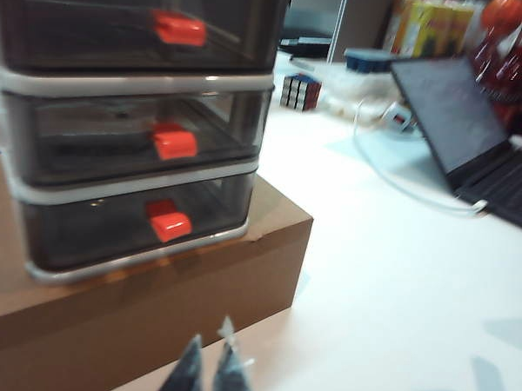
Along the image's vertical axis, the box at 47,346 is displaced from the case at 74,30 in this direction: down.
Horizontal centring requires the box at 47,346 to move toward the right.
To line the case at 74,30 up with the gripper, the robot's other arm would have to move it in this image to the right.
